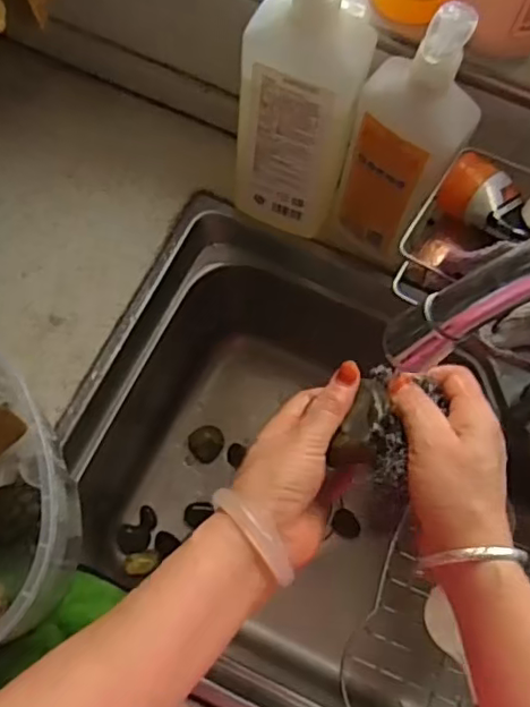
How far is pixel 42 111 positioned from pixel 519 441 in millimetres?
582

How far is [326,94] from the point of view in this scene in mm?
513

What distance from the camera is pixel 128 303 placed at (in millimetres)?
653

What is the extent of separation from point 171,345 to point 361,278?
0.242 m

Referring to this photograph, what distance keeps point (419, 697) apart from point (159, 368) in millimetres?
442

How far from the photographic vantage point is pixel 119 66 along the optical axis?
69.8cm

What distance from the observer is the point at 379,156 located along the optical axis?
0.542 metres

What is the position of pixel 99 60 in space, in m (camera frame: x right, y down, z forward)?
(-0.172, -0.302, 0.698)

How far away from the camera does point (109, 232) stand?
27.03 inches

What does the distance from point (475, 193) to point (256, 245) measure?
257 mm

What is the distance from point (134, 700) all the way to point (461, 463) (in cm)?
21.1

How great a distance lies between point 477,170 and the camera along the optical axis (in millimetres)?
495

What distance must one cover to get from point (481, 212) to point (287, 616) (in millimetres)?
512

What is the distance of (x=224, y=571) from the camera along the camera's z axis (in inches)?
13.96

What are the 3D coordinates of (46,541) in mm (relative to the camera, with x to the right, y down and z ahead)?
(-152, 131, 456)

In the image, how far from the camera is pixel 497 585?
34.6 cm

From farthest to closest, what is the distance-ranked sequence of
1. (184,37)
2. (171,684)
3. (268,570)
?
(184,37) > (268,570) > (171,684)

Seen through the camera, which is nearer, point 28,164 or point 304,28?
point 304,28

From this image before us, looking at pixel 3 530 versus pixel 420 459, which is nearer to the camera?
pixel 420 459

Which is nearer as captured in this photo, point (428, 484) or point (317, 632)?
point (428, 484)

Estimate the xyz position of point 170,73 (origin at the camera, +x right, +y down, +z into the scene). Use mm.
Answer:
(-98, -288, 696)

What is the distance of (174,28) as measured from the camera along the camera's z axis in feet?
2.204

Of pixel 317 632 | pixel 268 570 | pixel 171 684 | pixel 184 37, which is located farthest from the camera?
pixel 317 632
